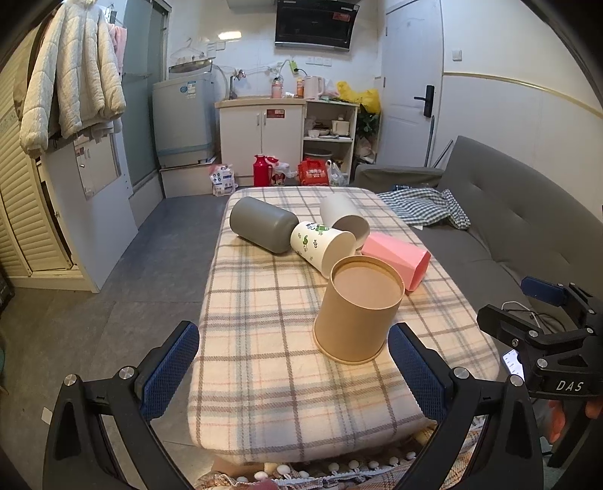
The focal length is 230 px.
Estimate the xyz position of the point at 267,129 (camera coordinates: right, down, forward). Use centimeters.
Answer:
(-21.2, -107.1, 172.7)

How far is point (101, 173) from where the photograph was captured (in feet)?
2.963

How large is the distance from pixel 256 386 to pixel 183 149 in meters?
1.971

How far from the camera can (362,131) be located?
191.3 centimetres

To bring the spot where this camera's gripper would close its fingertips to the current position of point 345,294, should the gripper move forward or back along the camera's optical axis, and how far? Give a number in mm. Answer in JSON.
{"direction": "forward", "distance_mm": 71}

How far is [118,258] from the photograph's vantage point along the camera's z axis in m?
1.123

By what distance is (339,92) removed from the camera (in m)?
1.764

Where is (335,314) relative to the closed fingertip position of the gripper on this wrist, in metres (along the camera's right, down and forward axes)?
(0.039, 0.016, 0.073)

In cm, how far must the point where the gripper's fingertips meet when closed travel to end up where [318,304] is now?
17.0

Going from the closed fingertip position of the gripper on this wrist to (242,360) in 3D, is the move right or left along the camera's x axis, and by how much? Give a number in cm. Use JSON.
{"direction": "left", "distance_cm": 5.3}

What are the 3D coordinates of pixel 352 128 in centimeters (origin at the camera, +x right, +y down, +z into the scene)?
(56.2, -120.5, 187.6)

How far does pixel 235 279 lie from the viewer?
32.5 cm

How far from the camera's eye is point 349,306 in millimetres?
189

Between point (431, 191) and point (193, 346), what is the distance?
4.123 feet

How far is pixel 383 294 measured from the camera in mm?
199

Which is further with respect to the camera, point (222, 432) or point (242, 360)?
point (242, 360)

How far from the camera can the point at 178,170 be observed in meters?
1.732

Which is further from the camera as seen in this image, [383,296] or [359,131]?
[359,131]

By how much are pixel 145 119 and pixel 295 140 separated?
1.306 meters

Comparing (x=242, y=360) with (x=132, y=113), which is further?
(x=132, y=113)

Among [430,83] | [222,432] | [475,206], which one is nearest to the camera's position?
[222,432]

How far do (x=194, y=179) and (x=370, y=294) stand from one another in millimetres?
1986

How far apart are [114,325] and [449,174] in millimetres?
1851

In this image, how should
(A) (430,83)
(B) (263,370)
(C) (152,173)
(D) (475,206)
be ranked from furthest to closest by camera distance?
(C) (152,173), (A) (430,83), (D) (475,206), (B) (263,370)

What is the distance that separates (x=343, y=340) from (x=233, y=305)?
0.148 meters

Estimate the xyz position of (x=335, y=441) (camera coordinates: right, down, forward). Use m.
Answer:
(0.039, 0.166, 0.158)

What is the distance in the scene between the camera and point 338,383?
20.8 cm
